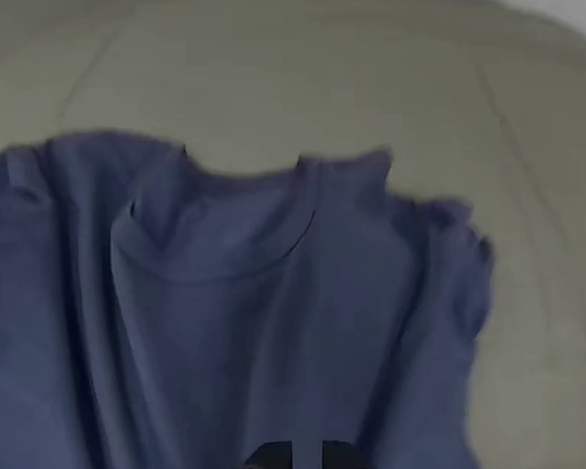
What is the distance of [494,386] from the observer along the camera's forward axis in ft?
0.722

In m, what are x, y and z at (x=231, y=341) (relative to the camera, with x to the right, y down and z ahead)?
(-0.031, 0.054, 0.211)

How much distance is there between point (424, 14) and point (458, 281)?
0.486 metres

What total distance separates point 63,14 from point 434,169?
0.481 meters

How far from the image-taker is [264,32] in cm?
44.7

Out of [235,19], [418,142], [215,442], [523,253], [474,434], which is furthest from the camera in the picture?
[235,19]

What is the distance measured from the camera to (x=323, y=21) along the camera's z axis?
1.590 feet

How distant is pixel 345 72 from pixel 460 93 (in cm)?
12.4

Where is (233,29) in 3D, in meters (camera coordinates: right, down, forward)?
(-0.068, -0.232, 0.447)

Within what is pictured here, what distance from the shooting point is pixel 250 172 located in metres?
0.305

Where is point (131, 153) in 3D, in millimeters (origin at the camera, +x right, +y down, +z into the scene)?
(-110, -56, 278)

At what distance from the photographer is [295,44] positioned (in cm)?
43.7

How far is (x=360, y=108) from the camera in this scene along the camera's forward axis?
1.219ft

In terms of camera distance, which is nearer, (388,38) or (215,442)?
(215,442)

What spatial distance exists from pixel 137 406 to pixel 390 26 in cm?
51.3

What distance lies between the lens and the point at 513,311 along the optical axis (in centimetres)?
25.3

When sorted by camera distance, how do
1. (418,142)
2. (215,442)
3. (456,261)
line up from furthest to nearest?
(418,142) > (456,261) > (215,442)

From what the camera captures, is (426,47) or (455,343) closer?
(455,343)

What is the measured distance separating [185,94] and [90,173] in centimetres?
13.6

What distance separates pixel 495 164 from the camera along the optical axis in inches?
13.62

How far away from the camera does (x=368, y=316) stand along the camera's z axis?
216 millimetres

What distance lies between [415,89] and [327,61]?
94 mm

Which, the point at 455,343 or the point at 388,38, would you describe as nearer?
the point at 455,343
